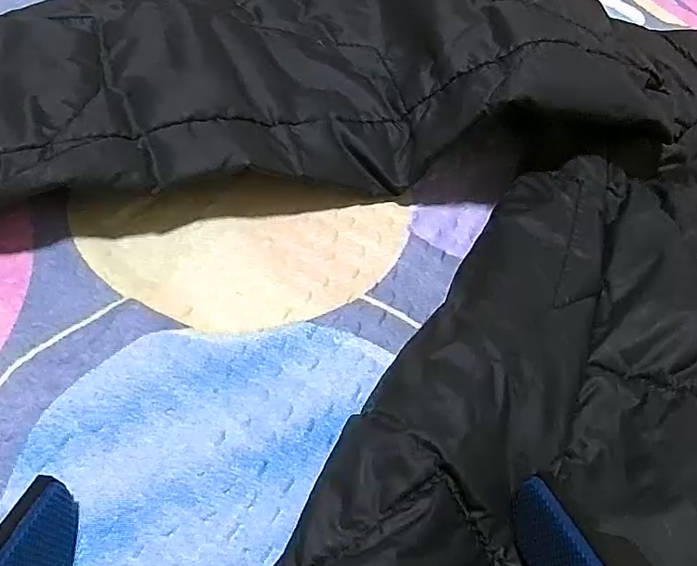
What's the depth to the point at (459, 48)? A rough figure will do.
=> ~17 centimetres
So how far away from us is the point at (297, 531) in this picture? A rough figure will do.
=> ~10 centimetres
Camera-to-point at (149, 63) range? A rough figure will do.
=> ~16 centimetres
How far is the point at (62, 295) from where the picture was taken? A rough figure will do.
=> ~13 centimetres
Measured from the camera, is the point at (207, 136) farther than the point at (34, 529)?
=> yes
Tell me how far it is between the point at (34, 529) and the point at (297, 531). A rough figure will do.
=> ~5 centimetres
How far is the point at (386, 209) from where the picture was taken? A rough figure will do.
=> ~17 centimetres
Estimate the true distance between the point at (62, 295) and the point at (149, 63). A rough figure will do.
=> ~8 centimetres
